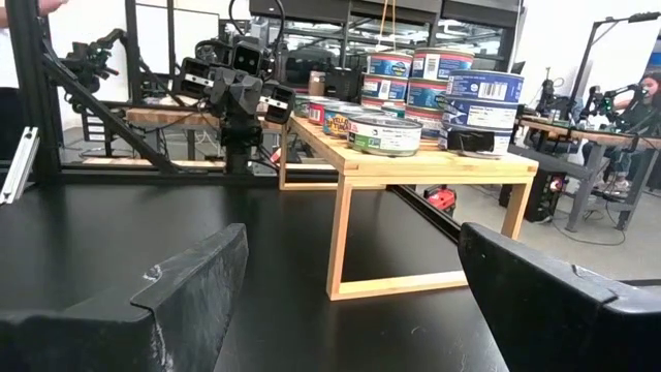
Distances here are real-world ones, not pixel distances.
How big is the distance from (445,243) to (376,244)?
12.1cm

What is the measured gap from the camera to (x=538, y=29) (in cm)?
440.5

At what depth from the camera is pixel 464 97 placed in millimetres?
390

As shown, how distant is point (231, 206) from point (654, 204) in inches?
199.19

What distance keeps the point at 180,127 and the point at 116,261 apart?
1.431 metres

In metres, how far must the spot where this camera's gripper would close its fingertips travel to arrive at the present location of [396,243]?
0.454

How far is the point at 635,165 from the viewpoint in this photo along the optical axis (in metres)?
3.060

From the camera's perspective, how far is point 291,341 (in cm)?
32.0

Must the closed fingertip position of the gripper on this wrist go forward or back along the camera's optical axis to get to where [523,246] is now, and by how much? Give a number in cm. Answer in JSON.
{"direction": "back", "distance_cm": 2.2}

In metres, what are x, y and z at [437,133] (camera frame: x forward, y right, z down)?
(0.494, 0.159, -0.073)

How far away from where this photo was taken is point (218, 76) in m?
0.528

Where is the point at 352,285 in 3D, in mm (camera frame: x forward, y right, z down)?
(402, 28, 122)

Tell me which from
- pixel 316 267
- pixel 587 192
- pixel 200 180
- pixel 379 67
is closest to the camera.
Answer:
pixel 316 267

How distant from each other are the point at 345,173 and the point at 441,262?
0.823ft

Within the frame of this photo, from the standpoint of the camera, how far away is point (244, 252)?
102mm

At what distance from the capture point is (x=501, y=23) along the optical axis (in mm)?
4966

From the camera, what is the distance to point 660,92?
2789 millimetres

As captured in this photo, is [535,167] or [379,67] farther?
[379,67]

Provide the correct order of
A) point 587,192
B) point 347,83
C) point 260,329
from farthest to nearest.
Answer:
point 347,83 → point 587,192 → point 260,329

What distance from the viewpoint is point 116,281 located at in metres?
0.376

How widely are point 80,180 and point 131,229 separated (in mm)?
276

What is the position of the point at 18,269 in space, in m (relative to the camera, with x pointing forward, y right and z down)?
(0.379, -0.355, 0.098)

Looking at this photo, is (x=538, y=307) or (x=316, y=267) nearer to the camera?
(x=538, y=307)

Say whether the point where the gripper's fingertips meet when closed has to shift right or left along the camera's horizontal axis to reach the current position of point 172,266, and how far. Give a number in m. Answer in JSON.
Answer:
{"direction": "left", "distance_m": 0.045}

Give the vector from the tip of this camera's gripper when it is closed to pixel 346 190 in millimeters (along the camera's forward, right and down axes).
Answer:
(238, 7, -11)

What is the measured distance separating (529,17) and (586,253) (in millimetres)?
3617

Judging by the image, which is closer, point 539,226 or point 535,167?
point 535,167
